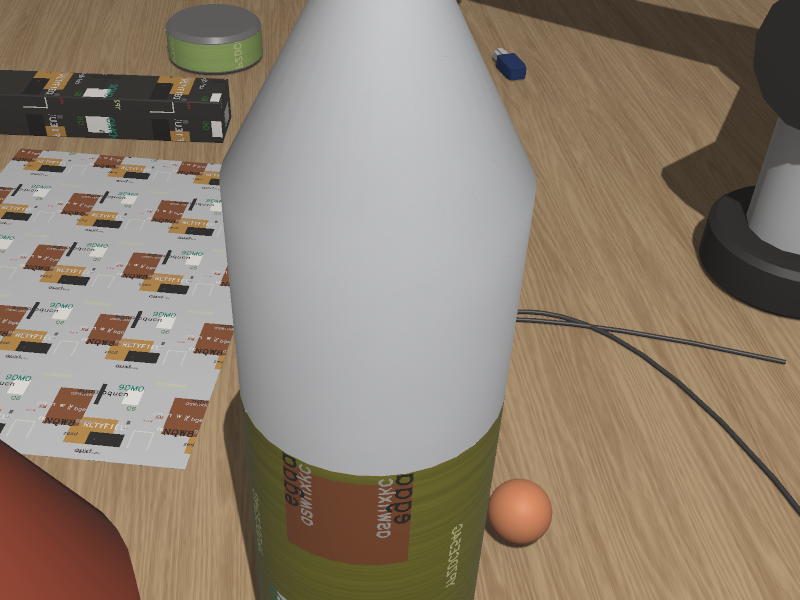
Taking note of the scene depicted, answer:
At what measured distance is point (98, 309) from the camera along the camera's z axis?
56.6 centimetres

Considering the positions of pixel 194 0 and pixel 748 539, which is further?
pixel 194 0

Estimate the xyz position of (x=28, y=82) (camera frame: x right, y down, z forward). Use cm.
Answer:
(-29.0, -17.0, 72.2)

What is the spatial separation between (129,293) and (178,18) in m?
0.355

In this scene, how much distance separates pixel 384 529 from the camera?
28.9 cm

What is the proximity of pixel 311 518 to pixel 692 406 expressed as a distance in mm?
299

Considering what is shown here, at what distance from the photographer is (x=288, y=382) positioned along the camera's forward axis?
25.8cm

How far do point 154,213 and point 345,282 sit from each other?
1.488 feet

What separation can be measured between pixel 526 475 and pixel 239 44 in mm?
503

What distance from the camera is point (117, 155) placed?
709 millimetres

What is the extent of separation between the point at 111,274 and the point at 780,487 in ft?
1.359

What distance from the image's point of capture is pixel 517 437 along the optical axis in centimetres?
49.7

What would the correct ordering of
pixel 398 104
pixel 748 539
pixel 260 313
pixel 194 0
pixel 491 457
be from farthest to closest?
pixel 194 0
pixel 748 539
pixel 491 457
pixel 260 313
pixel 398 104

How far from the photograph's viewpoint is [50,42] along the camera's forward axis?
0.863 metres

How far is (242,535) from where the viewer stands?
0.441m

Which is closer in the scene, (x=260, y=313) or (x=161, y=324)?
(x=260, y=313)

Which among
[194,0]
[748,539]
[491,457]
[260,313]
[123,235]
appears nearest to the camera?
[260,313]

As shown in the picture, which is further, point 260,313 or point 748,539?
point 748,539

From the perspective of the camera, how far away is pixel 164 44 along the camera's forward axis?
0.869m

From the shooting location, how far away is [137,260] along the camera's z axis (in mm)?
606

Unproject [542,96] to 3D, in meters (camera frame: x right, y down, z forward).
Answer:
(0.126, -0.179, 0.815)

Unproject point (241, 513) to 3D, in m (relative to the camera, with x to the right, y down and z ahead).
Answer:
(-0.077, 0.104, 0.451)

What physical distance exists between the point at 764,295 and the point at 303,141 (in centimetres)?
43.8
